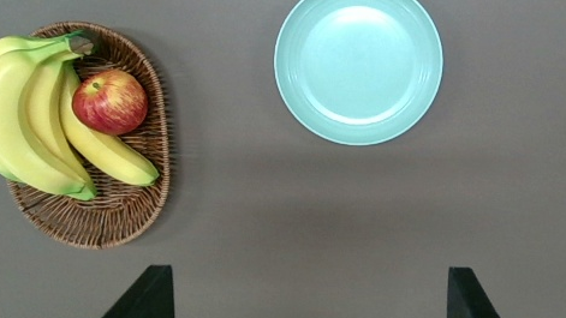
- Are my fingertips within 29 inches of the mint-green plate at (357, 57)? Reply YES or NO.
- YES.
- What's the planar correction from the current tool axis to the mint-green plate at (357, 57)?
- 1.1 inches to the right / 3.2 inches up.
